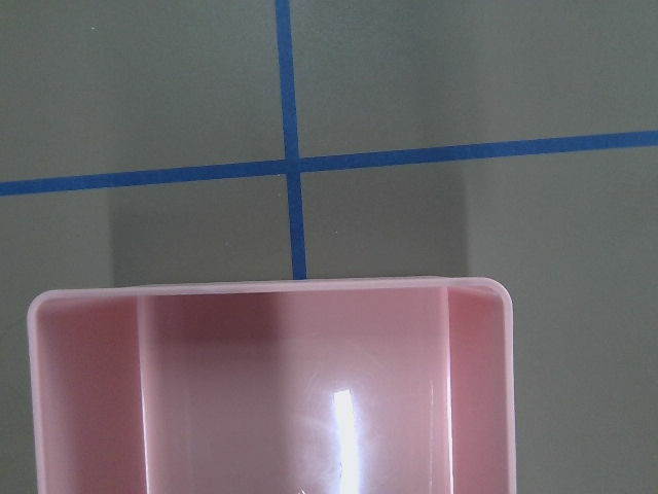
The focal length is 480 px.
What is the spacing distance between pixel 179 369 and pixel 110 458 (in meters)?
0.070

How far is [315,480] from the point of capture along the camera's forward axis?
1.136 ft

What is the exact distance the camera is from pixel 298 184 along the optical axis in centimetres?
34.1

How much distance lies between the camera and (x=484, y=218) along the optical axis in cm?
33.6

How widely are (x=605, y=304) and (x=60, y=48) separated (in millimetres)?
432

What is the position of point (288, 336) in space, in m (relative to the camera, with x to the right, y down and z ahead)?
(-0.030, 0.065, 0.343)

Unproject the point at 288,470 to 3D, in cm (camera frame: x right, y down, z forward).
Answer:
(-3.1, 16.4, 34.7)

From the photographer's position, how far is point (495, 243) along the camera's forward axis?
336 mm

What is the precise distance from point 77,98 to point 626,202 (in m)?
0.398

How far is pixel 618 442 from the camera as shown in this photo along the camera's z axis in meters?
0.338

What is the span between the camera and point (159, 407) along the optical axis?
350 mm

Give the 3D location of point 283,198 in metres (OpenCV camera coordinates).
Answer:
(-0.034, -0.034, 0.342)

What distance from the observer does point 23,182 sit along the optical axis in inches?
13.81

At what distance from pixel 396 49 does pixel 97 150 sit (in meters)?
0.227

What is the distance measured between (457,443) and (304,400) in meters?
0.111

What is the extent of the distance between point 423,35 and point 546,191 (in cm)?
13.9

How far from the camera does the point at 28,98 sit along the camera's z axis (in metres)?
0.348

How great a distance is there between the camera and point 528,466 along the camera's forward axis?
341 millimetres
